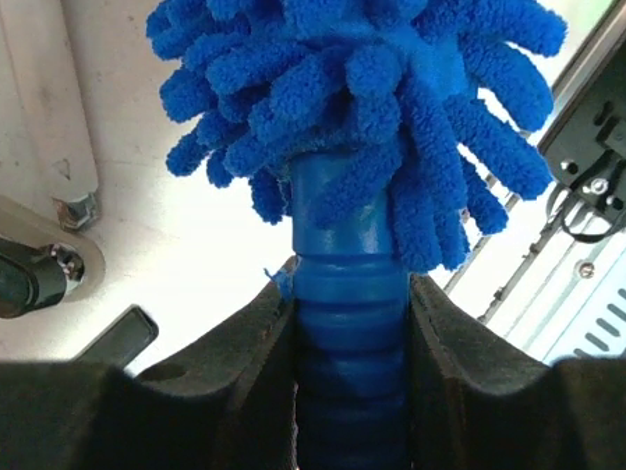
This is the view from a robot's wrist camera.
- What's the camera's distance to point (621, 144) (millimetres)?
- around 286 millimetres
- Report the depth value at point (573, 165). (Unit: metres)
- around 0.298 metres
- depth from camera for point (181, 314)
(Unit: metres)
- around 0.316 metres
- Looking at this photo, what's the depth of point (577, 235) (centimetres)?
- around 29.5 centimetres
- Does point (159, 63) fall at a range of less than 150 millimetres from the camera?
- no
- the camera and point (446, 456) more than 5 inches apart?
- no
